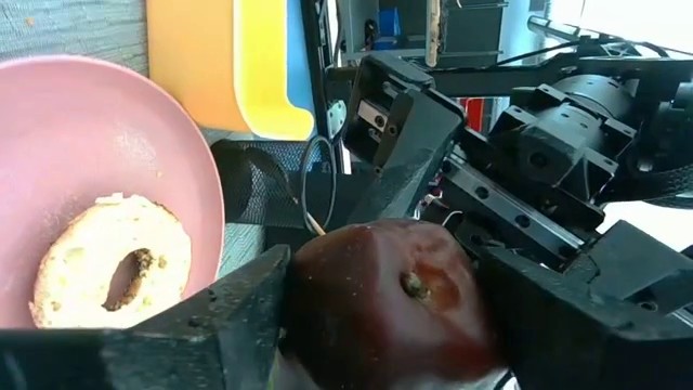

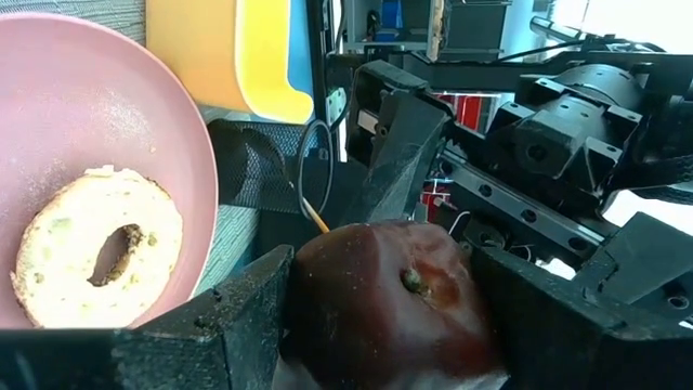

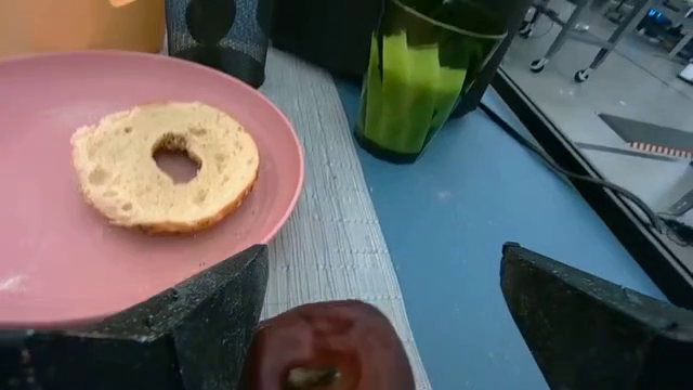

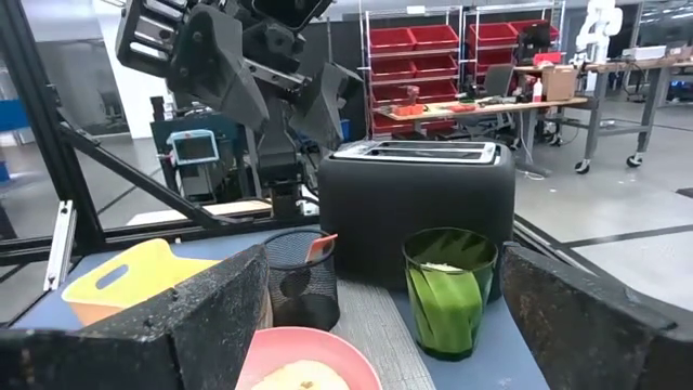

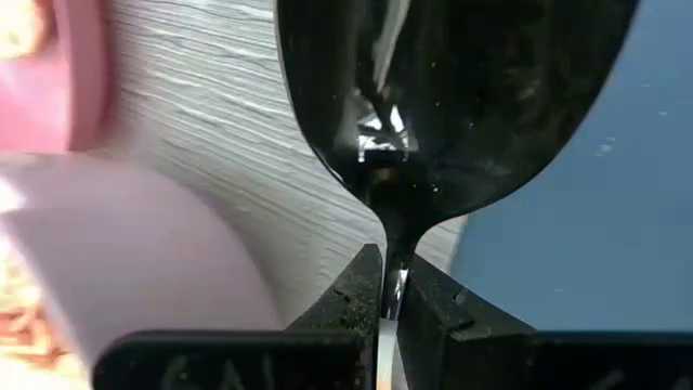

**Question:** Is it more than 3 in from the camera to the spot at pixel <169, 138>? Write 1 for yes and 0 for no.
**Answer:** 1

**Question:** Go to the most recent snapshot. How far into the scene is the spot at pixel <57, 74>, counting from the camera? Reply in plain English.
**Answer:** It's roughly 8.5 in from the lens.

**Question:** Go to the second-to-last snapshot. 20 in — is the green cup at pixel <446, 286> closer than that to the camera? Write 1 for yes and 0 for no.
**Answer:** 1

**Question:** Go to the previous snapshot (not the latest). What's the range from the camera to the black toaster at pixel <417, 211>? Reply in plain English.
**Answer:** I'd say 15.3 in.

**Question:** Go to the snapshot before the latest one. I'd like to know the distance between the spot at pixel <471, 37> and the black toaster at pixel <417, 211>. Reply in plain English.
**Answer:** Best guess: 167.1 in.

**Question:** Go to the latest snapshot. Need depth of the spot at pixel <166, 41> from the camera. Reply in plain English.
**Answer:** Estimated at 6.4 in.

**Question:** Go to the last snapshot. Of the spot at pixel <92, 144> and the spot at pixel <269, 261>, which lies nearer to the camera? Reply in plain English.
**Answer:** The spot at pixel <269, 261>, I think.

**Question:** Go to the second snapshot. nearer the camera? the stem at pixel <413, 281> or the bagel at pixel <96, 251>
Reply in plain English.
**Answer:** The closer one is the stem.

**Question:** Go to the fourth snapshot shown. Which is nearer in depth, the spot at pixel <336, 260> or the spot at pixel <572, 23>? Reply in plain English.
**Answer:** The spot at pixel <336, 260> is closer to the camera.

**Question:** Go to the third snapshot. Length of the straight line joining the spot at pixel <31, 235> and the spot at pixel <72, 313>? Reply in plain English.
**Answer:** Estimated: 2.3 in.

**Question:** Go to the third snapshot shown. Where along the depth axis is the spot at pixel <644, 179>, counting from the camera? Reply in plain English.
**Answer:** 88.3 in from the camera.

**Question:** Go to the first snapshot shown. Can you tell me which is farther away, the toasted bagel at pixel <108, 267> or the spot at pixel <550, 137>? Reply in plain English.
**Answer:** It would be the toasted bagel at pixel <108, 267>.

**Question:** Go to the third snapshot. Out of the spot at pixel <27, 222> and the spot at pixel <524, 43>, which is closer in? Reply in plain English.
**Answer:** The nearer one is the spot at pixel <27, 222>.

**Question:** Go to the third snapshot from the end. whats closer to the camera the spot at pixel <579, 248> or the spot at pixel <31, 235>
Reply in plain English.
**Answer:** The closer one is the spot at pixel <31, 235>.

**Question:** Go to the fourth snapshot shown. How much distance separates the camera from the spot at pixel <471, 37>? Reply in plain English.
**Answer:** That's 156.3 in.

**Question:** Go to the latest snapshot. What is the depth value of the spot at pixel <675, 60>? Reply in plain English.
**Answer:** Depth: 3.0 in.

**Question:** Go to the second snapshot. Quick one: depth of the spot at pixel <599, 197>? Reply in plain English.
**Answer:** I'd estimate 5.5 in.

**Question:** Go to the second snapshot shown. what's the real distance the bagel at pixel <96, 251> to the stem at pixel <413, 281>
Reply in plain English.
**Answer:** I'd say 7.4 in.

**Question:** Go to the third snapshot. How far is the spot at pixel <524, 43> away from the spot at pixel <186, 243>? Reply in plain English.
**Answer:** That's roughly 170.2 in.

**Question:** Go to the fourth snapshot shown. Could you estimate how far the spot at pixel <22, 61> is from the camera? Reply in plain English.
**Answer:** It's roughly 20.2 in from the lens.

